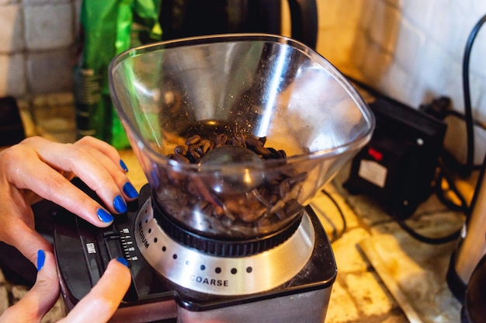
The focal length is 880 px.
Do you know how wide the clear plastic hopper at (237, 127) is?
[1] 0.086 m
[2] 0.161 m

[2]

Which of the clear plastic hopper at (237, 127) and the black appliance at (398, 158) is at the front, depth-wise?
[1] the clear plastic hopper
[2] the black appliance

[1]

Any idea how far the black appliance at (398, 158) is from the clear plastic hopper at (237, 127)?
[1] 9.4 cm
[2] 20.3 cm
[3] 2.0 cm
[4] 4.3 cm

[2]

